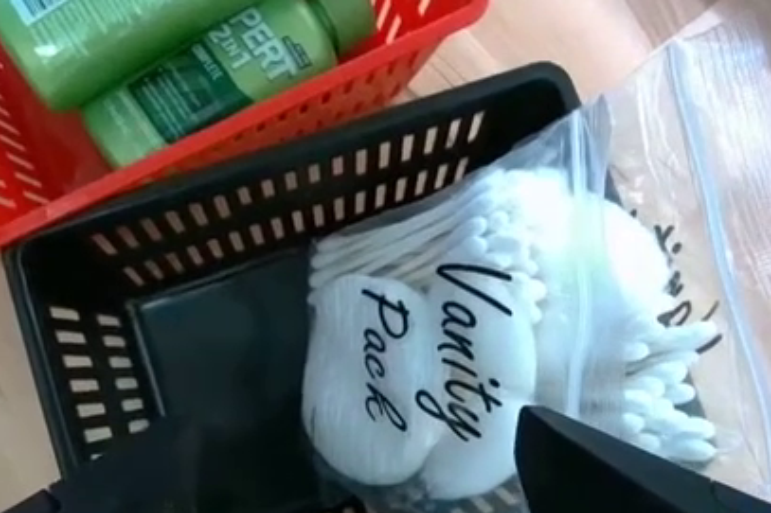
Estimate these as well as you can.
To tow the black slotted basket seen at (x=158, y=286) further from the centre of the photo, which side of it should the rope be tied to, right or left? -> left
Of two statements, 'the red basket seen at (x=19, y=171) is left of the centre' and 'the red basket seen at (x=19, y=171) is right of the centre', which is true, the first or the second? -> the first
